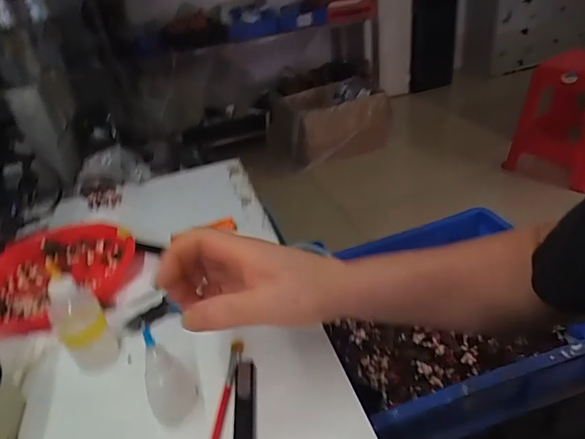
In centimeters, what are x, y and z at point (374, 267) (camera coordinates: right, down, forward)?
(6.0, 3.5, 33.0)

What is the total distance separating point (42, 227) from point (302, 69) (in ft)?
7.06

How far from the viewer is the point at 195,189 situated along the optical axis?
69.5cm

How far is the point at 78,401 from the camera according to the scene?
0.37 m

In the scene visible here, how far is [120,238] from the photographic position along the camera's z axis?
1.725 ft

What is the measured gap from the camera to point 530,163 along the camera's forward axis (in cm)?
192.4

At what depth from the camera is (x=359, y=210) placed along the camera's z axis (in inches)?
84.74

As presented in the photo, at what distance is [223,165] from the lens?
70.8 cm

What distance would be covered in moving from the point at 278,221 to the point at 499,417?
4.740 ft

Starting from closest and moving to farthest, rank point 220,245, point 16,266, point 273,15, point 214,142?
1. point 220,245
2. point 16,266
3. point 273,15
4. point 214,142

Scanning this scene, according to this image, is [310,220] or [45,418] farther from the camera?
[310,220]

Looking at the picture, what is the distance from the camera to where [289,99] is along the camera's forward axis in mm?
2112

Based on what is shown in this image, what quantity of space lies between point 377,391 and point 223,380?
1.414ft

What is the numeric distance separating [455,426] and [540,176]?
158.3 centimetres

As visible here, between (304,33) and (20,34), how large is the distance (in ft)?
5.38

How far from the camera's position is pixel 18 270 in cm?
51.1

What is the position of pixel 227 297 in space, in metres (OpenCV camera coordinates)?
(-0.041, 0.050, 0.280)

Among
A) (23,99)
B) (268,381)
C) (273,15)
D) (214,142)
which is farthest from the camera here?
(214,142)

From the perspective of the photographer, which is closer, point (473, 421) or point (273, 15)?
point (473, 421)

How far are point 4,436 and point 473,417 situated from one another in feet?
2.08

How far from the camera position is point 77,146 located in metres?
0.76

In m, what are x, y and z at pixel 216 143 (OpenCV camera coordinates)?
(-0.407, -0.405, 2.344)

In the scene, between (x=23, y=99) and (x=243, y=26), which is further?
(x=243, y=26)
